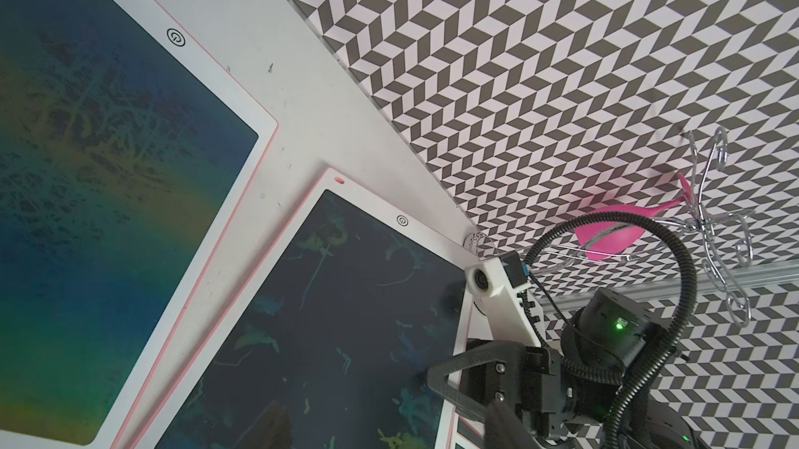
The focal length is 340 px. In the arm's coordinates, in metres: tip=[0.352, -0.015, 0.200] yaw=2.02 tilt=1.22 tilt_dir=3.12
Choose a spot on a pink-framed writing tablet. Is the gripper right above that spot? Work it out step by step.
Pink-framed writing tablet: pixel (335, 328)
Spot straight below the gripper: (135, 429)
Offset right in the image ≈ 0.113 m
Offset up in the image ≈ 0.066 m
Image right, in the arm's axes = (cos(yaw), sin(yaw)) = (cos(2.02), sin(2.02)) = (-0.434, 0.901)
Image up, in the arm's axes = (-sin(yaw), cos(yaw)) = (-0.901, -0.434)
Move = offset right × image right + offset up × image up = 0.113 × (-0.434, 0.901) + 0.066 × (-0.901, -0.434) = (-0.109, 0.073) m
Goal = tip + move = (0.352, -0.015) + (-0.109, 0.073) = (0.243, 0.058) m
Length of the move = √((-0.109)² + 0.073²) = 0.131 m
Lined up (within 0.02 m)? 0.131 ≥ 0.02, so no
